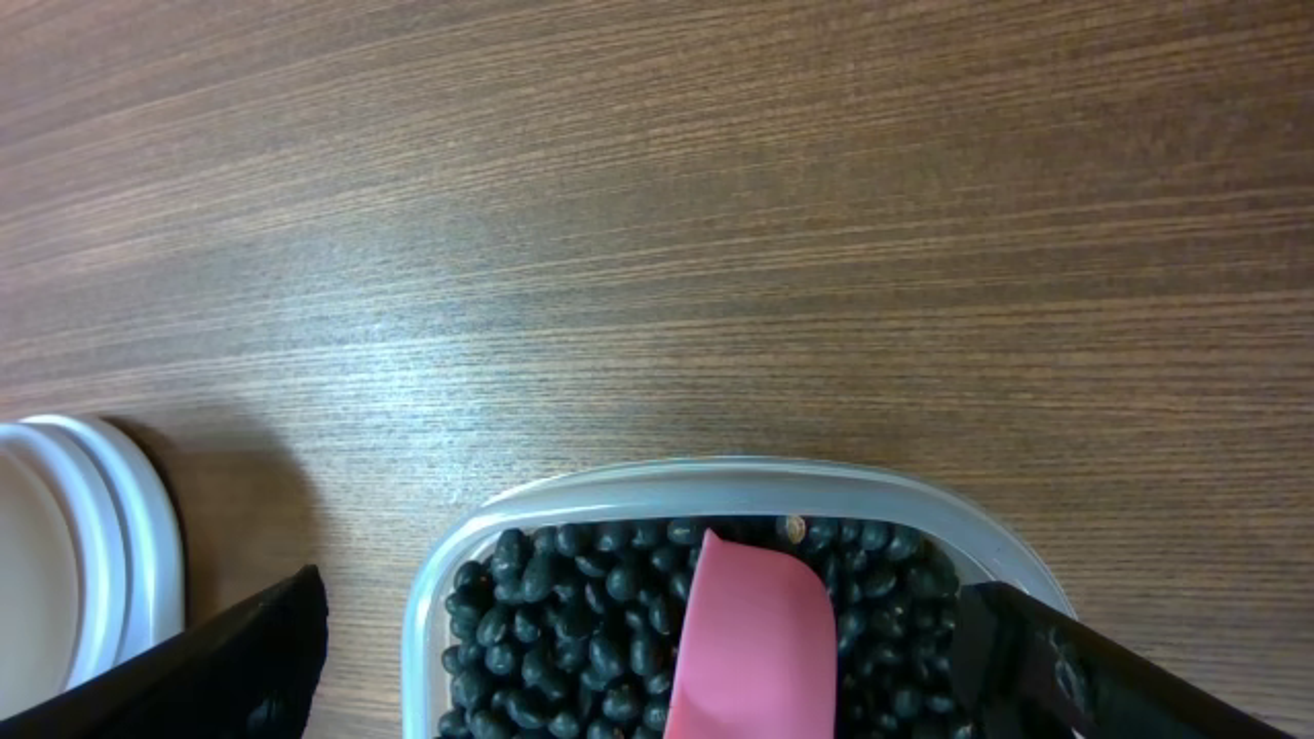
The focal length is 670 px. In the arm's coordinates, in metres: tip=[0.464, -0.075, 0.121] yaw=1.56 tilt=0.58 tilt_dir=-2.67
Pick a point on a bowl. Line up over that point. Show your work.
Bowl: pixel (727, 485)
Where the gripper would land: (741, 528)
Offset right in the picture: about 0.000 m
Offset up in the picture: about 0.012 m
Picture right, in the arm's axes = (cos(yaw), sin(yaw)) = (cos(1.56), sin(1.56)) = (0.011, 1.000)
Picture up, in the arm's axes = (-sin(yaw), cos(yaw)) = (-1.000, 0.011)
Move = offset right * picture right + offset up * picture up = 0.000 * (0.011, 1.000) + 0.012 * (-1.000, 0.011) = (-0.012, 0.000) m
Target = tip + move = (0.464, -0.075) + (-0.012, 0.000) = (0.452, -0.075) m
Length of the move = sqrt((-0.012)^2 + 0.000^2) = 0.012 m
Lined up to begin with (within 0.02 m)? 0.012 < 0.02, so yes
